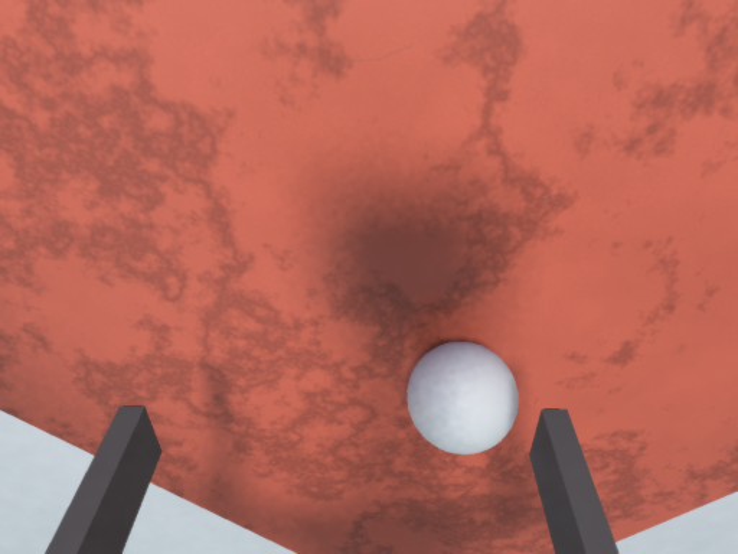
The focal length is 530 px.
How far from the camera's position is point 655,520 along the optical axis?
0.903ft

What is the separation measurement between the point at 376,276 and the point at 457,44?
7.9cm

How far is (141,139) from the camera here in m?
0.159

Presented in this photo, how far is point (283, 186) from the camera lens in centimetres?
16.8

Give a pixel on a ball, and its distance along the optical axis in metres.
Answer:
[463,397], 0.174 metres

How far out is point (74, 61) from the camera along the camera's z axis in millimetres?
147

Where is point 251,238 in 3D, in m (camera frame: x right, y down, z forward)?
(-0.039, -0.013, 0.179)

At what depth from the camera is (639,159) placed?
0.532 feet

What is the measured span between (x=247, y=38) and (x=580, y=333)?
0.505 ft

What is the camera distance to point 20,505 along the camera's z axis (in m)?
1.461

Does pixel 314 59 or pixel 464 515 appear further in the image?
pixel 464 515

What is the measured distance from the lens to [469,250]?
0.181m

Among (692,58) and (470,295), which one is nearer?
(692,58)

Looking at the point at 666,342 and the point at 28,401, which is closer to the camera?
the point at 666,342

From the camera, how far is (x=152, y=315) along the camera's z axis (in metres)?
0.198

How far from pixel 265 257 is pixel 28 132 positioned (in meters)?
0.079

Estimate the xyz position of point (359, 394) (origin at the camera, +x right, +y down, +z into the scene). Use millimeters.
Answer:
(-4, 49, 222)

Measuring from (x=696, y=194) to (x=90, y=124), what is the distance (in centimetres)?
18.7
